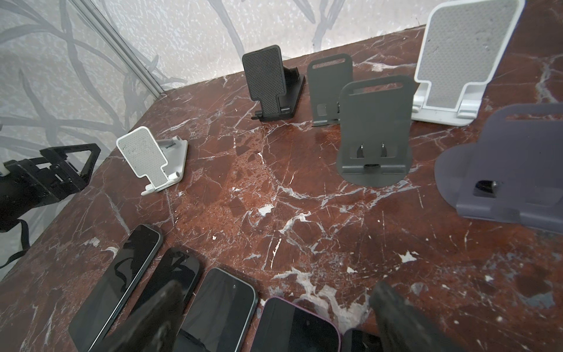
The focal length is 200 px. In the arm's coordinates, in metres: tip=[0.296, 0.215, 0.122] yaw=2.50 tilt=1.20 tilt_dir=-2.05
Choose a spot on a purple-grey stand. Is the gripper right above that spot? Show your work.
Purple-grey stand: at (499, 176)
Where the gripper would land: (318, 318)
Gap right in the image ≈ 0.152 m
Gap up in the image ≈ 0.070 m
Image right, in the arm's axes = (cos(yaw), sin(yaw)) = (cos(2.50), sin(2.50)) = (-0.801, 0.598)
Image up, in the arm's axes = (-sin(yaw), cos(yaw)) = (-0.598, -0.801)
Move = gap right · image right + gap up · image up = 0.152 · (-0.801, 0.598) + 0.070 · (-0.598, -0.801) = (-0.164, 0.035) m
New position = tip + move = (0.296, 0.215) + (-0.164, 0.035) = (0.132, 0.250) m
Length of the move = √((-0.164)² + 0.035²) = 0.168 m
Lined up (within 0.02 m)? 0.168 ≥ 0.02, so no
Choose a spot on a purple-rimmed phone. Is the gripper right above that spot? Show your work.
Purple-rimmed phone: at (292, 330)
Where the gripper would land: (318, 318)
Gap right in the image ≈ -0.023 m
Gap up in the image ≈ -0.007 m
Image right, in the arm's axes = (cos(yaw), sin(yaw)) = (cos(2.50), sin(2.50)) = (-0.801, 0.598)
Image up, in the arm's axes = (-sin(yaw), cos(yaw)) = (-0.598, -0.801)
Move = gap right · image right + gap up · image up = -0.023 · (-0.801, 0.598) + (-0.007) · (-0.598, -0.801) = (0.023, -0.008) m
New position = tip + move = (0.296, 0.215) + (0.023, -0.008) = (0.319, 0.207) m
Length of the move = √(0.023² + (-0.008)²) = 0.024 m
Lined up (within 0.02 m)? 0.024 ≥ 0.02, so no
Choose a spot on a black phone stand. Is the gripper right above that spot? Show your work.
Black phone stand: at (274, 82)
Where the gripper would land: (318, 318)
Gap right in the image ≈ -0.013 m
Gap up in the image ≈ 0.291 m
Image right, in the arm's axes = (cos(yaw), sin(yaw)) = (cos(2.50), sin(2.50)) = (-0.801, 0.598)
Image up, in the arm's axes = (-sin(yaw), cos(yaw)) = (-0.598, -0.801)
Move = gap right · image right + gap up · image up = -0.013 · (-0.801, 0.598) + 0.291 · (-0.598, -0.801) = (-0.164, -0.241) m
New position = tip + move = (0.296, 0.215) + (-0.164, -0.241) = (0.132, -0.026) m
Length of the move = √((-0.164)² + (-0.241)²) = 0.292 m
Lined up (within 0.02 m)? 0.292 ≥ 0.02, so no
